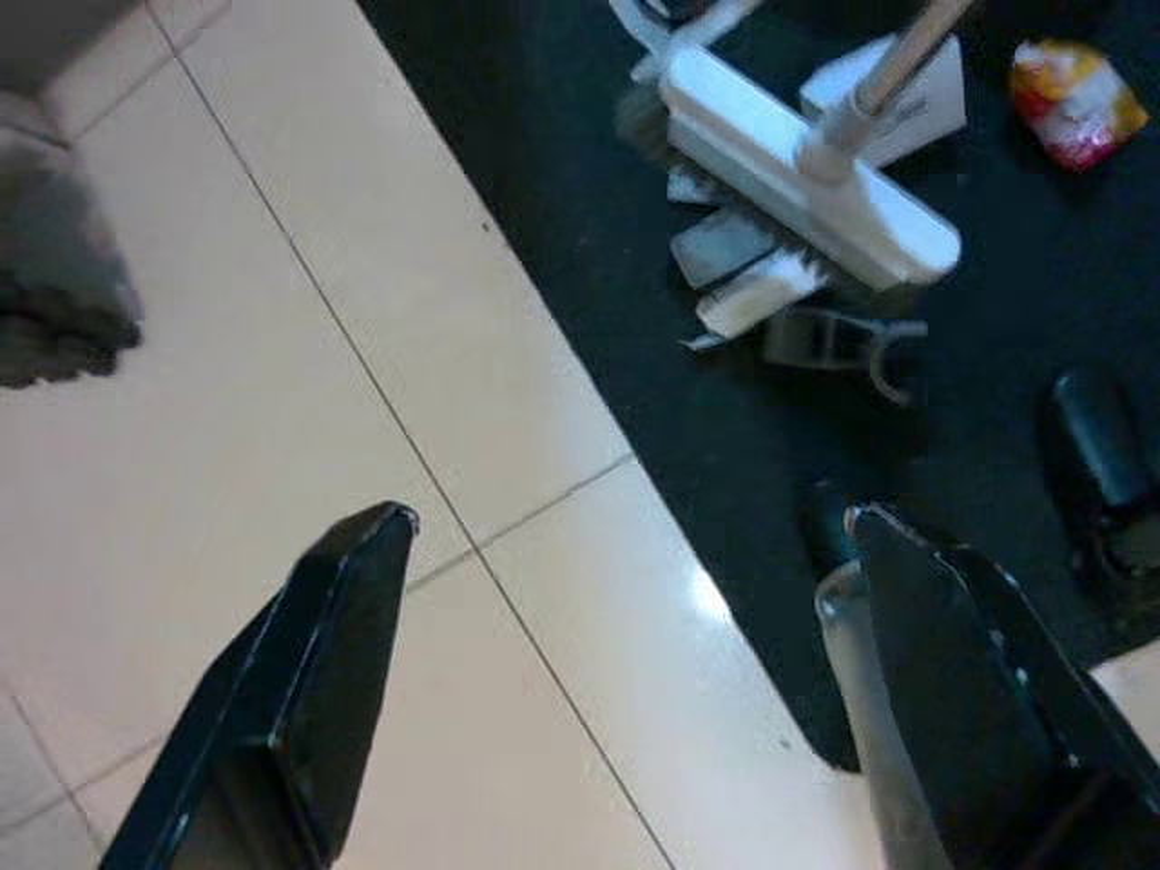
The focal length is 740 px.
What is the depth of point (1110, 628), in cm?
59.7
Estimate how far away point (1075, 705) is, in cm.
6.8
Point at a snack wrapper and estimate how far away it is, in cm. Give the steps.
Position in the image: (1077, 104)
Edge pixels: (1032, 43), (1111, 151)
Size in the image = √((1111 − 1032)² + (151 − 43)²) = 134 px
Physical size ≈ 9.9 cm
Distance = focal length × physical size / size in the image = 740 × 9.9 / 134 = 54.7 cm
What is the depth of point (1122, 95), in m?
0.533
